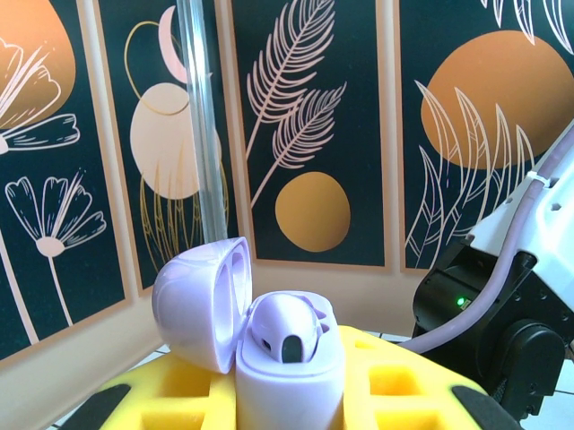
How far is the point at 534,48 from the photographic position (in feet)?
1.862

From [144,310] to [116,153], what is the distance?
31.0 centimetres

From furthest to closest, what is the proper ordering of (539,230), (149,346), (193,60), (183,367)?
(193,60) → (149,346) → (539,230) → (183,367)

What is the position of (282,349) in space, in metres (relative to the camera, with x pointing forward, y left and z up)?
(0.064, 0.000, -0.024)

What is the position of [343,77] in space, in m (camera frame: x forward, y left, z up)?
(0.702, -0.115, 0.277)

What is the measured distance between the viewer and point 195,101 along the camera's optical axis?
0.823 meters

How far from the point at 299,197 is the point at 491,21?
470 millimetres

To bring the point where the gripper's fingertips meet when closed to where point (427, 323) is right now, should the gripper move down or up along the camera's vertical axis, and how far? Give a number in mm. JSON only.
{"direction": "down", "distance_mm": 40}

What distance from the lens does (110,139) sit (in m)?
0.635

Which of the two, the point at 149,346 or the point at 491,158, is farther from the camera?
the point at 149,346

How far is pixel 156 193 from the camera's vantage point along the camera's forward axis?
2.407 feet

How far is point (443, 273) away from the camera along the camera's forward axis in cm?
24.7

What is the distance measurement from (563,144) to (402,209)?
47.7 cm

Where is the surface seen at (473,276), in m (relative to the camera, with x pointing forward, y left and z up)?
(0.227, -0.122, -0.038)

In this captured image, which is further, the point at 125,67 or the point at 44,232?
the point at 125,67

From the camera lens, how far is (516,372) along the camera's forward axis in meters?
0.188

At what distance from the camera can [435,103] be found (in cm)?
64.3

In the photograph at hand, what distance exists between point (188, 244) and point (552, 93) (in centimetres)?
75.4

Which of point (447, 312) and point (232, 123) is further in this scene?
point (232, 123)

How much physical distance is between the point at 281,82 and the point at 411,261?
1.514 ft

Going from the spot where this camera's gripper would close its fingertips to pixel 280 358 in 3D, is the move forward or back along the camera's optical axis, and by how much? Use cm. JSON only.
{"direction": "back", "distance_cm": 3.0}

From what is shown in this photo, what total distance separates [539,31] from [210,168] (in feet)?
2.229

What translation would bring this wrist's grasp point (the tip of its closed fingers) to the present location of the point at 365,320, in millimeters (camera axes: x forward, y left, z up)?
(683, -175, -193)

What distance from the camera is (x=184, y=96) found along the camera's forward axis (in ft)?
2.651

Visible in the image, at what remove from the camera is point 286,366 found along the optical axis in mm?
63

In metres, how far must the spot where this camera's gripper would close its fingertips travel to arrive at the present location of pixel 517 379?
0.166

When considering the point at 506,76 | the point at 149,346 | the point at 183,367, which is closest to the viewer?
the point at 183,367
